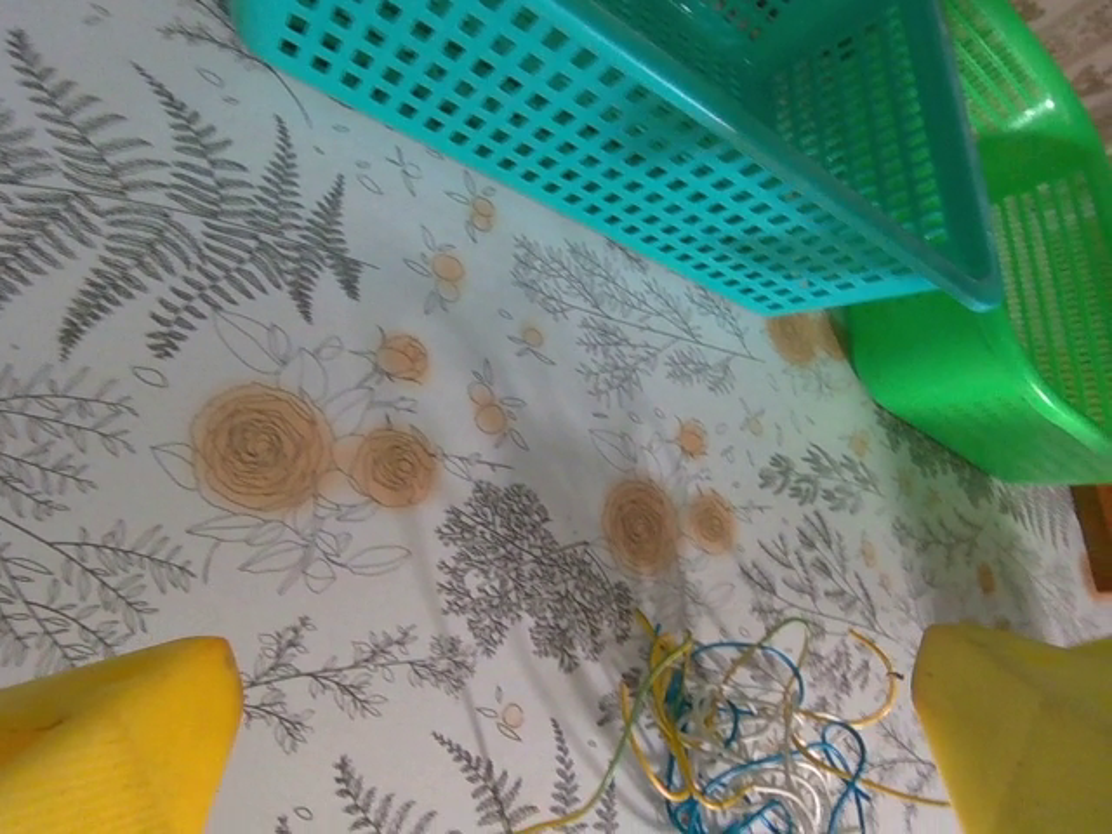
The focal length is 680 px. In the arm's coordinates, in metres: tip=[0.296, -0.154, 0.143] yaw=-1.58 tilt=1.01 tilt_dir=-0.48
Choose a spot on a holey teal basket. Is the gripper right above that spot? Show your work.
Holey teal basket: at (770, 146)
Going straight down, the gripper lands at: (309, 690)
Error right in the image ≈ 0.091 m
Error up in the image ≈ 0.157 m
Image right, in the arm's axes = (cos(yaw), sin(yaw)) = (cos(-1.58), sin(-1.58)) = (-0.009, -1.000)
Image up, in the arm's axes = (-sin(yaw), cos(yaw)) = (1.000, -0.009)
Move = error right * image right + error up * image up = 0.091 * (-0.009, -1.000) + 0.157 * (1.000, -0.009) = (0.156, -0.092) m
New position = tip + move = (0.296, -0.154) + (0.156, -0.092) = (0.452, -0.246) m
Length of the move = sqrt(0.156^2 + (-0.092)^2) = 0.181 m
Lined up (within 0.02 m)? 0.181 >= 0.02, so no
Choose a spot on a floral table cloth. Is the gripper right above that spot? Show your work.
Floral table cloth: at (350, 416)
Going straight down, the gripper lands at: (309, 690)
Error right in the image ≈ 0.001 m
Error up in the image ≈ 0.083 m
Image right, in the arm's axes = (cos(yaw), sin(yaw)) = (cos(-1.58), sin(-1.58)) = (-0.009, -1.000)
Image up, in the arm's axes = (-sin(yaw), cos(yaw)) = (1.000, -0.009)
Move = error right * image right + error up * image up = 0.001 * (-0.009, -1.000) + 0.083 * (1.000, -0.009) = (0.083, -0.002) m
New position = tip + move = (0.296, -0.154) + (0.083, -0.002) = (0.379, -0.156) m
Length of the move = sqrt(0.083^2 + (-0.002)^2) = 0.083 m
Lined up (within 0.02 m)? 0.083 >= 0.02, so no
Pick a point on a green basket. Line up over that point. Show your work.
Green basket: at (1010, 386)
Going straight down, the gripper lands at: (309, 690)
Error right in the image ≈ 0.292 m
Error up in the image ≈ 0.135 m
Image right, in the arm's axes = (cos(yaw), sin(yaw)) = (cos(-1.58), sin(-1.58)) = (-0.009, -1.000)
Image up, in the arm's axes = (-sin(yaw), cos(yaw)) = (1.000, -0.009)
Move = error right * image right + error up * image up = 0.292 * (-0.009, -1.000) + 0.135 * (1.000, -0.009) = (0.132, -0.293) m
New position = tip + move = (0.296, -0.154) + (0.132, -0.293) = (0.428, -0.447) m
Length of the move = sqrt(0.132^2 + (-0.293)^2) = 0.321 m
Already lined up (within 0.02 m)? 0.321 >= 0.02, so no
